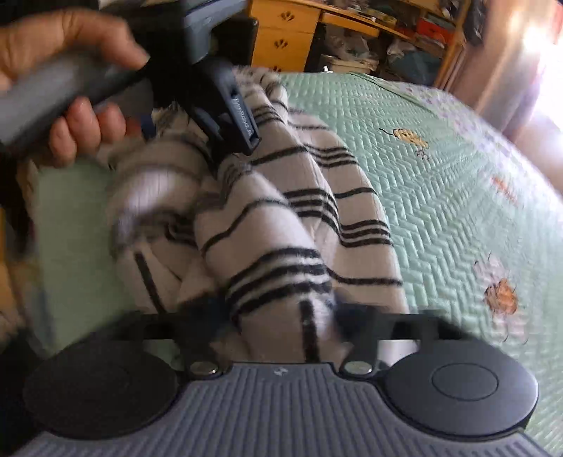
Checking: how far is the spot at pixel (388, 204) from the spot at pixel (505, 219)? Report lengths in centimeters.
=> As the crow flies, the spot at pixel (388, 204) to the spot at pixel (505, 219) is 31.4 cm.
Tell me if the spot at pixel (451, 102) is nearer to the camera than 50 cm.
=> no
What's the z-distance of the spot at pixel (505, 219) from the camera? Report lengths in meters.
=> The spot at pixel (505, 219) is at a depth of 0.372 m.
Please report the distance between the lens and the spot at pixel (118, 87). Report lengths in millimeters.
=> In this image, the depth of the spot at pixel (118, 87) is roughly 135 mm.
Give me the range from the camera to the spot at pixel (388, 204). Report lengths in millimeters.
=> In this image, the depth of the spot at pixel (388, 204) is roughly 303 mm.
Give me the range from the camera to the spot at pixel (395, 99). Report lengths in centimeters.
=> In this image, the depth of the spot at pixel (395, 99) is roughly 63.7 cm.
